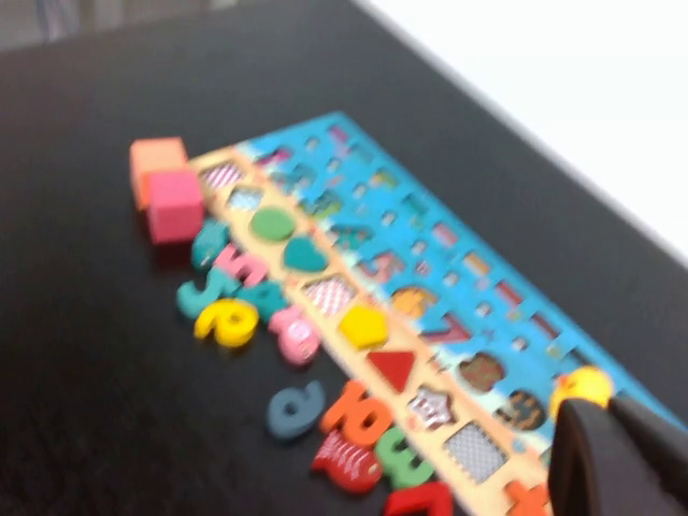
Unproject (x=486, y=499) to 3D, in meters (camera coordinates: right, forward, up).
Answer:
(0.090, 0.389, -0.139)

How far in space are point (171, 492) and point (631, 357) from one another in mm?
347

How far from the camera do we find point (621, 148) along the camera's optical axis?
0.62 meters

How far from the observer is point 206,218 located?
0.49 metres

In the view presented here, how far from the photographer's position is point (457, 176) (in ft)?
1.96

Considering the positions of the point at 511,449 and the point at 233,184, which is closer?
the point at 511,449

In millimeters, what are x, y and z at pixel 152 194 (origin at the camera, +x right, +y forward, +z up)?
(-129, 459, 51)

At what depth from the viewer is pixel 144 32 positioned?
64.1 cm

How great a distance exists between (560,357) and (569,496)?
394 mm

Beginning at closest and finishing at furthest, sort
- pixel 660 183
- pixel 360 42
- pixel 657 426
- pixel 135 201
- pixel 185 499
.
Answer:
1. pixel 657 426
2. pixel 185 499
3. pixel 135 201
4. pixel 660 183
5. pixel 360 42

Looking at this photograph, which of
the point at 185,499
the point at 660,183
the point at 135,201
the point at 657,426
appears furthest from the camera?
the point at 660,183

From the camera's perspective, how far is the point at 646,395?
474 mm

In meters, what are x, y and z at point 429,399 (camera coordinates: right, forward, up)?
(0.062, 0.429, -0.088)

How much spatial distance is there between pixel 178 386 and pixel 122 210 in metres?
0.16

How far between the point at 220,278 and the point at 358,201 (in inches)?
5.79

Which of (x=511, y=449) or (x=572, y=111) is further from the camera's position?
(x=572, y=111)

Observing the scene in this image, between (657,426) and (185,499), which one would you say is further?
(185,499)

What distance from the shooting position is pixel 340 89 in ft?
2.13

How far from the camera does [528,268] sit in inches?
21.08

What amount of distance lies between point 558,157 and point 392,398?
0.35 meters

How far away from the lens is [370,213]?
53.7 cm

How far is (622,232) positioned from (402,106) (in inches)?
9.44

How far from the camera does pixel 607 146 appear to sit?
0.63 meters
